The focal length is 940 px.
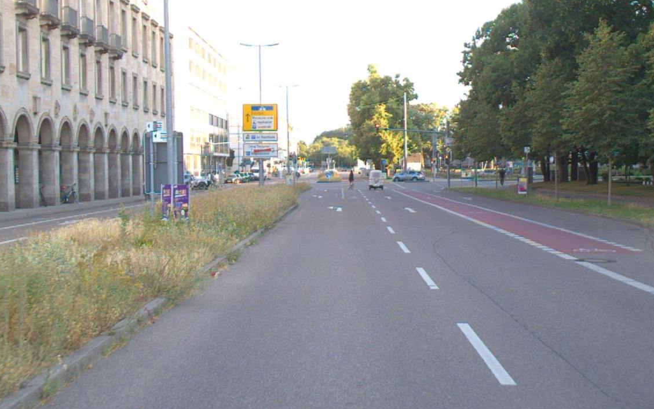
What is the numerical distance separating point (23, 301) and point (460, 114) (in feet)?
243

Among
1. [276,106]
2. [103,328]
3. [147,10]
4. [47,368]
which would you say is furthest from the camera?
[147,10]

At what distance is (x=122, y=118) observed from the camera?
2666 inches

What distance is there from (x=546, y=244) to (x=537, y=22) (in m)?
34.7

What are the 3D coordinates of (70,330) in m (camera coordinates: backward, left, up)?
(-7.40, 2.00, -0.94)

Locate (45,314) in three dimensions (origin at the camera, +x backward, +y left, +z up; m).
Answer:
(-7.55, 2.24, -0.83)

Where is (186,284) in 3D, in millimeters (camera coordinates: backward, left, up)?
(-11053, 1641, -892)

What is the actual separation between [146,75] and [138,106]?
4195 millimetres

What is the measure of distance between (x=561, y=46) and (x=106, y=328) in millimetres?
46035

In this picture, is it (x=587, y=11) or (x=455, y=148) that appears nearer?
(x=587, y=11)

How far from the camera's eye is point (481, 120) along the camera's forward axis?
2666 inches

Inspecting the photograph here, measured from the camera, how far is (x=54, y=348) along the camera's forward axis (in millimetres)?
7163

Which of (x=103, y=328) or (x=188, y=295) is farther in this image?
(x=188, y=295)

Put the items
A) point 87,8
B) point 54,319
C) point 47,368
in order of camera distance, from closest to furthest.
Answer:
point 47,368 → point 54,319 → point 87,8

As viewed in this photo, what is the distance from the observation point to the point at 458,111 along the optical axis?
78642 mm

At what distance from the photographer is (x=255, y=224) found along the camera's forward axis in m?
23.2

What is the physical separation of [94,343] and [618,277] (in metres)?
9.42

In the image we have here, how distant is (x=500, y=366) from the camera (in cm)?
773

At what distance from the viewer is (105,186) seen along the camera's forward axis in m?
63.1

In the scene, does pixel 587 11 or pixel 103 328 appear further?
pixel 587 11

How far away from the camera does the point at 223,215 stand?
2357 cm

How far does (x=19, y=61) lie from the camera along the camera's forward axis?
152ft

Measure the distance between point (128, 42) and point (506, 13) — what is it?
1208 inches
